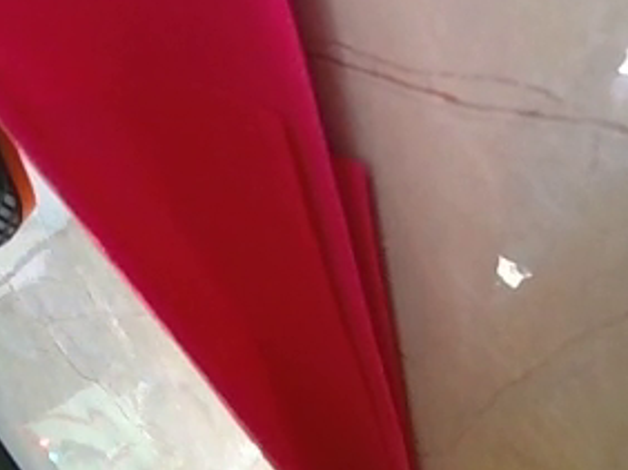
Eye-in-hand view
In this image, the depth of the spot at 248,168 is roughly 6.9 centimetres.
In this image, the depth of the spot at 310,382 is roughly 7.9 centimetres.
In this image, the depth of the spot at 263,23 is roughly 6.4 centimetres.
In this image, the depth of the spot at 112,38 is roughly 6.4 centimetres.
